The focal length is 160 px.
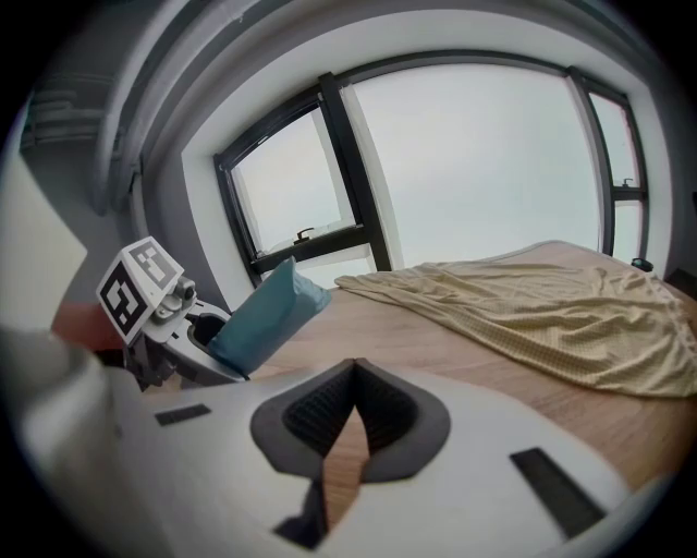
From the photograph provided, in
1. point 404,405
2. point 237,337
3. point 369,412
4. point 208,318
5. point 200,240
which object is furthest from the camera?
point 200,240

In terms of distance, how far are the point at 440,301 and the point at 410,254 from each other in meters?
0.616

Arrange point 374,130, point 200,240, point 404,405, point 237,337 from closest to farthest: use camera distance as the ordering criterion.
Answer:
1. point 404,405
2. point 237,337
3. point 374,130
4. point 200,240

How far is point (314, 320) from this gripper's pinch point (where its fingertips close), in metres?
0.348

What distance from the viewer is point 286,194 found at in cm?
93.5

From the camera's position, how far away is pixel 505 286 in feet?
0.922

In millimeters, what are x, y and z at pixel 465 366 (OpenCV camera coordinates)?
(152, 122, 179)

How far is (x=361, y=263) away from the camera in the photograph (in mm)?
955

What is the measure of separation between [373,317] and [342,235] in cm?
62.0

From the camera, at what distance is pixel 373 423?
0.263 ft

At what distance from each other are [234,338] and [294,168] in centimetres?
103.5

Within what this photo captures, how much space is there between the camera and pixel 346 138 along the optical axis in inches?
26.00

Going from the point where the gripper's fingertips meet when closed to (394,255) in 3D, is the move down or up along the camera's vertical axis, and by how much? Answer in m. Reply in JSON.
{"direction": "up", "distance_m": 0.162}

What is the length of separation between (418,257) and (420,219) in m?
0.208

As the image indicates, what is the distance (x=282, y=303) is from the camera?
0.480 ft

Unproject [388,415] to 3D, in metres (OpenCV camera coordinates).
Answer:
(0.019, 0.073, 0.069)

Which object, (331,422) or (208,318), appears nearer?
(331,422)

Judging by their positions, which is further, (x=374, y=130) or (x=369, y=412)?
(x=374, y=130)

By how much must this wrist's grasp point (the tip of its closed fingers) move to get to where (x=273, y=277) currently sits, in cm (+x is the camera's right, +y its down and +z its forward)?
(-6.9, -5.2, 4.3)

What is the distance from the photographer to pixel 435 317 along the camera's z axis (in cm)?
28.8

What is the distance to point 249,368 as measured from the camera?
6.14 inches

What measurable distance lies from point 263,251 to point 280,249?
171 mm

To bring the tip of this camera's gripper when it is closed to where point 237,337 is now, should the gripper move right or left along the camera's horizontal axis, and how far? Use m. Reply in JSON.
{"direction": "left", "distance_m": 0.112}

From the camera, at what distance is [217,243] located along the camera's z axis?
2.868ft

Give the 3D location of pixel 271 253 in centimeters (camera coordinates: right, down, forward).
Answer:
(-56.1, -15.6, 107.1)

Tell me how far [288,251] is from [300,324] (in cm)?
95.6
